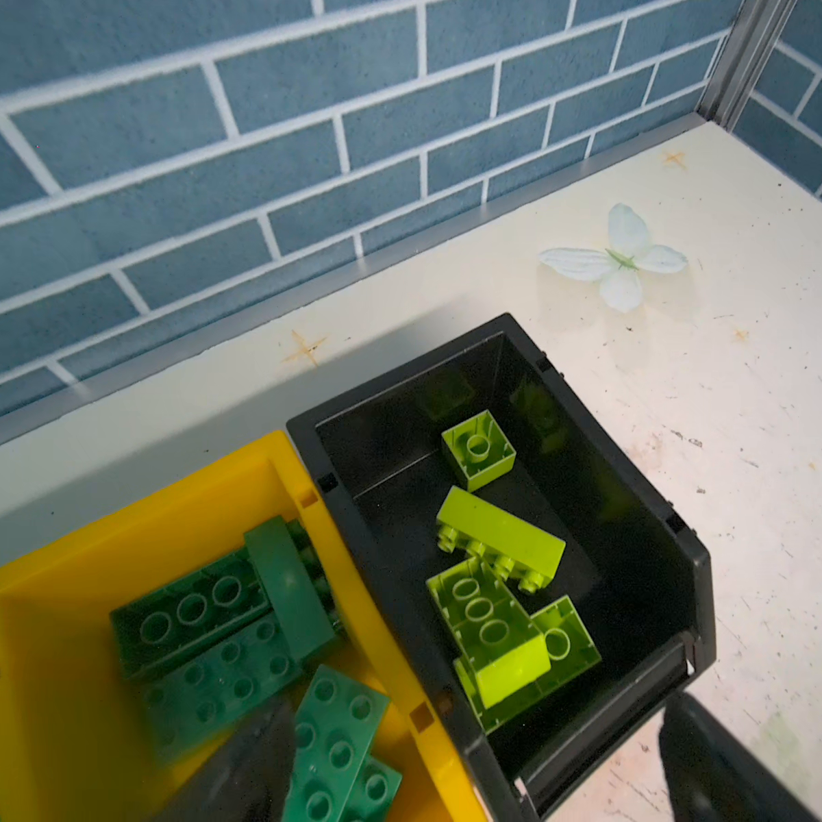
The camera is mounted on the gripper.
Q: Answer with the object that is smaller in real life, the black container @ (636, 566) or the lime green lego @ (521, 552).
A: The lime green lego
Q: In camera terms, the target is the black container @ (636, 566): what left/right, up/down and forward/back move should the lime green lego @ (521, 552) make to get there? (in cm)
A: Right 5.5 centimeters, then down 0.5 centimeters, then back 0.5 centimeters
